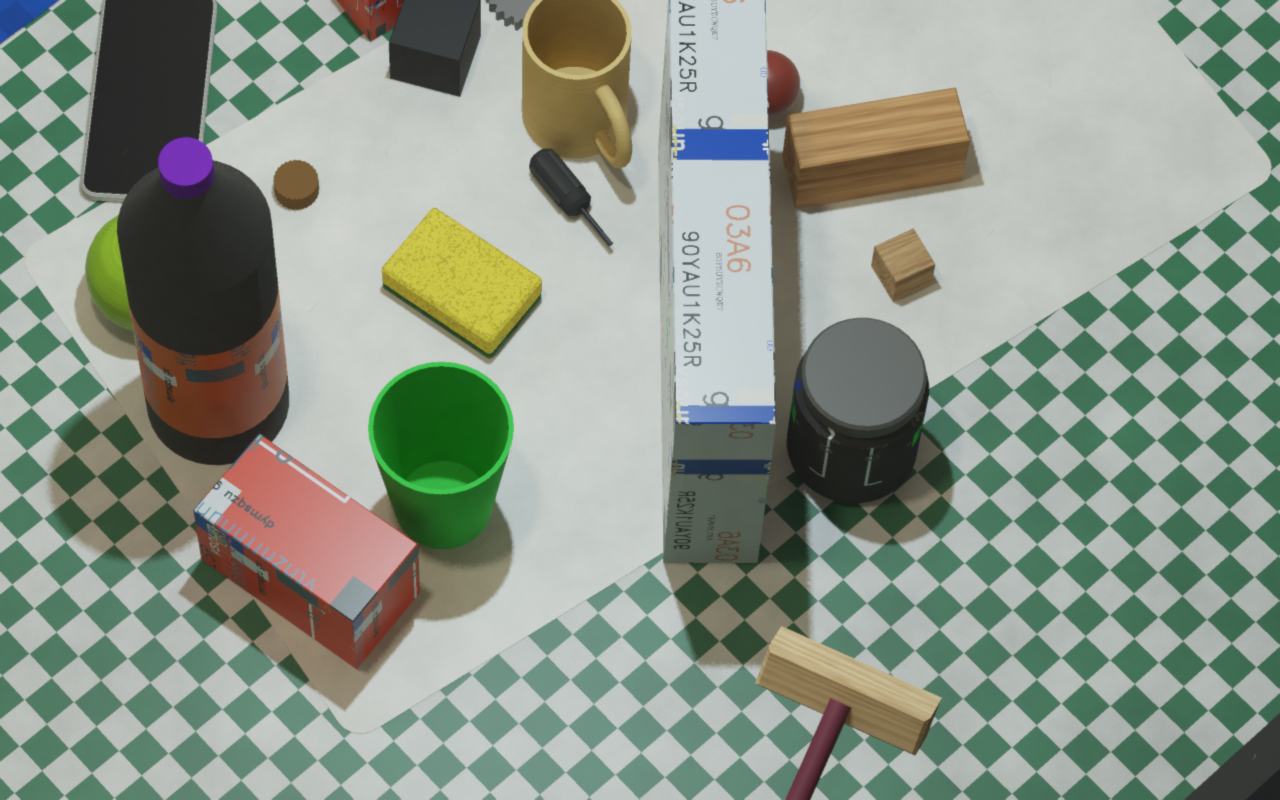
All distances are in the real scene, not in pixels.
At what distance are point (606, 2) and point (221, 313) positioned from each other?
1.200ft

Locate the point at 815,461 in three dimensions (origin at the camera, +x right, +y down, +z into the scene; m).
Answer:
(0.106, 0.037, 2.665)

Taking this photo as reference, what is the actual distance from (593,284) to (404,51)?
0.624 feet

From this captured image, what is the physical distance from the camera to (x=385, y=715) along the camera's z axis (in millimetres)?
2638

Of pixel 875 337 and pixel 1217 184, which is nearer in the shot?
pixel 875 337

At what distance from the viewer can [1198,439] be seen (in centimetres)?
273.1

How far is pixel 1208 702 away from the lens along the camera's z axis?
2.66 meters

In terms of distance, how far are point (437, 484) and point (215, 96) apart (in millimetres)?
307

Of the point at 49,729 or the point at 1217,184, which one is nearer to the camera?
the point at 49,729

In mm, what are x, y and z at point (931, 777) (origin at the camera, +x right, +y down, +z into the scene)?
(173, 224, 2632)

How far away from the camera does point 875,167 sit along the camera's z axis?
2.76 meters

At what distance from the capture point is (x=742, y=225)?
2556mm

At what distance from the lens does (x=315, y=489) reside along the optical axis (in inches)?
103.01

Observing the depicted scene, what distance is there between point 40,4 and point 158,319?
1108 mm

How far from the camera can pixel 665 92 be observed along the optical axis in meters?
2.67

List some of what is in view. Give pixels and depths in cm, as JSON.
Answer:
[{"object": "sponge", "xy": [461, 282], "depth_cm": 273.2}, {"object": "bottle", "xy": [204, 304], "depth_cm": 250.4}]

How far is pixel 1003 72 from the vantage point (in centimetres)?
283.6
